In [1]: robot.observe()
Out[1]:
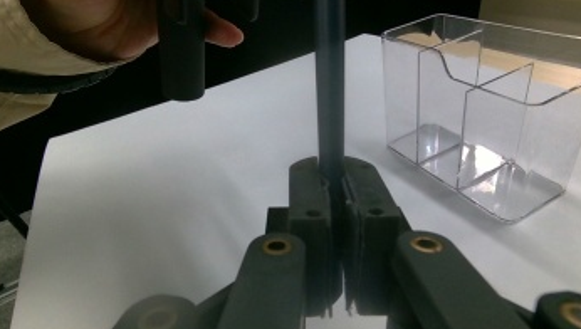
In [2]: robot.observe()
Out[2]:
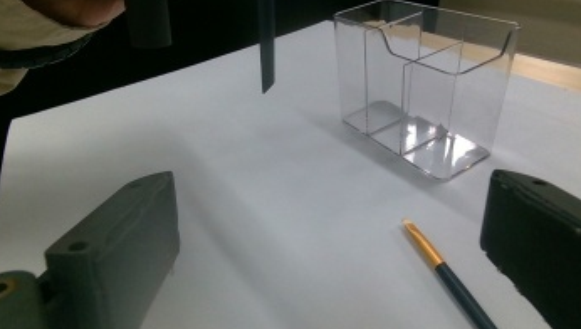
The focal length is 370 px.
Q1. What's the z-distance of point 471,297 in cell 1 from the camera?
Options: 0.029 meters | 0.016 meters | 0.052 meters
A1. 0.052 meters

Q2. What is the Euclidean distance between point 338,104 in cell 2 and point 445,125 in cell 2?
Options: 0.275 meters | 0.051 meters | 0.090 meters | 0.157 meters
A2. 0.157 meters

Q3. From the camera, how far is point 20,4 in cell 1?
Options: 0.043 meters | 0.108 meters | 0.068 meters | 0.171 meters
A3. 0.171 meters

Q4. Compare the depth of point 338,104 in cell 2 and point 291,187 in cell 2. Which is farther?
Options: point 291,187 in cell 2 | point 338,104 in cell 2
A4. point 338,104 in cell 2

